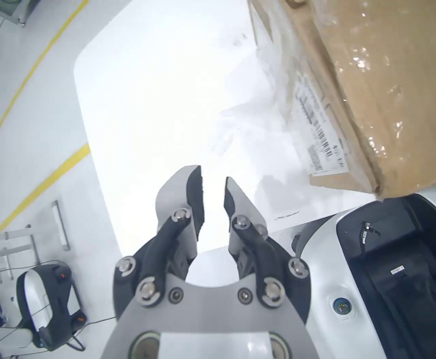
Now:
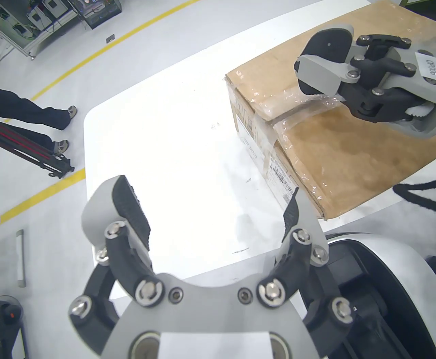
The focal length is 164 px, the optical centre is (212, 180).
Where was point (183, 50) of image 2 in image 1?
out of view
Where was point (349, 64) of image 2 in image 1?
out of view
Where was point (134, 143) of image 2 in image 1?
[132, 86]
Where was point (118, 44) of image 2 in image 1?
out of view
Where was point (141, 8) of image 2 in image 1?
out of view
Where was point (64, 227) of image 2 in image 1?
[92, 194]
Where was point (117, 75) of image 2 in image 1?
[110, 20]
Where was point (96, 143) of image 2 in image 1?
[90, 95]
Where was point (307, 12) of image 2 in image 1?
out of view
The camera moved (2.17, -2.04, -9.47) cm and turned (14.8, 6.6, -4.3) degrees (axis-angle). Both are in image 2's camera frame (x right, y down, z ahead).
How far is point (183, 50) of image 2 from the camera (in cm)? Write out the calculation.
In image 1: out of view, so can't triangulate
Estimated depth: about 135.2 cm
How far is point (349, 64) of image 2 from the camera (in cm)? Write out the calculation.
In image 1: out of view, so can't triangulate
Estimated depth: about 11.7 cm
